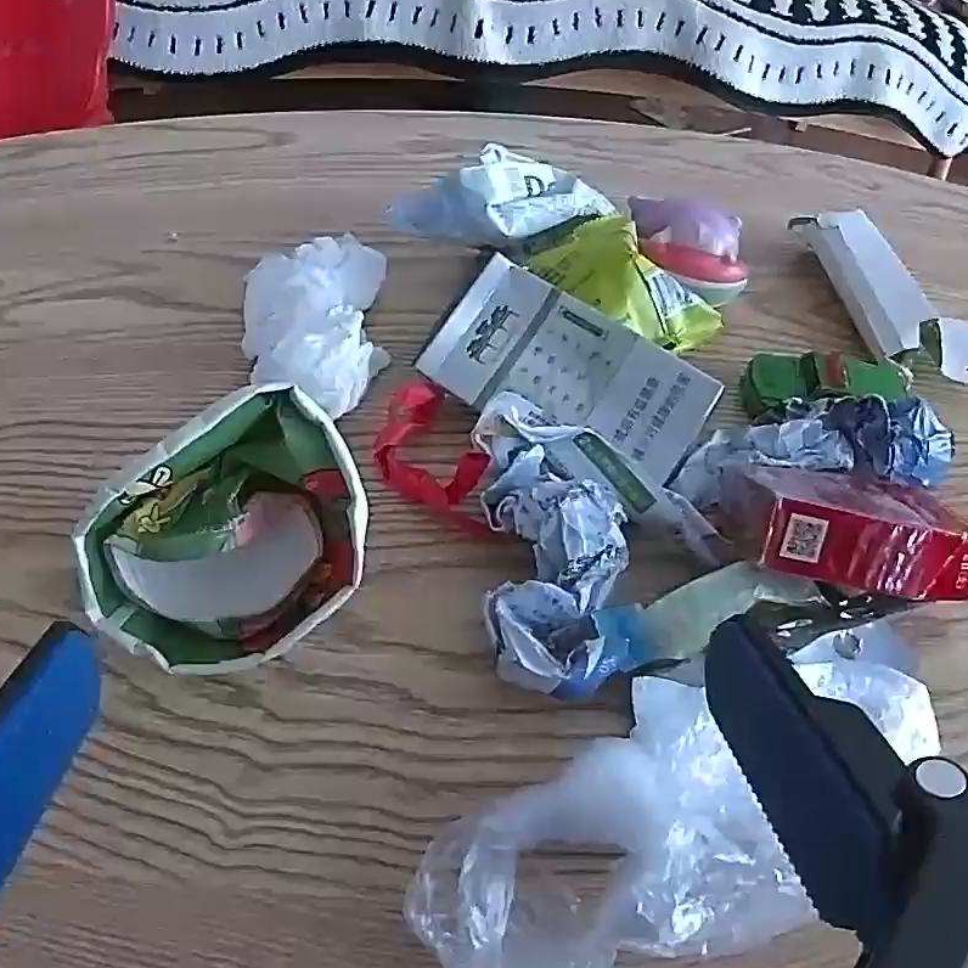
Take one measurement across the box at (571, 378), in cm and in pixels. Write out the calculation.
Real span ≈ 10.1 cm
Edge pixels: (451, 310), (689, 446)
Span in pixels = √((689 − 451)² + (446 − 310)²) = 274 px
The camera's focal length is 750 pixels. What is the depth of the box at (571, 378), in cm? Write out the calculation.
Distance from the camera = focal length × real span ÷ span in pixels = 750 × 10.1 ÷ 274 = 27.6 cm
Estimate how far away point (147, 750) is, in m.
0.194
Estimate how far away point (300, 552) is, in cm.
20.6
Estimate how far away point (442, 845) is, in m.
0.174
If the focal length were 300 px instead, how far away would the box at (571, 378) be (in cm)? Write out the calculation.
Distance from the camera = focal length × real span ÷ span in pixels = 300 × 10.1 ÷ 274 = 11.1 cm
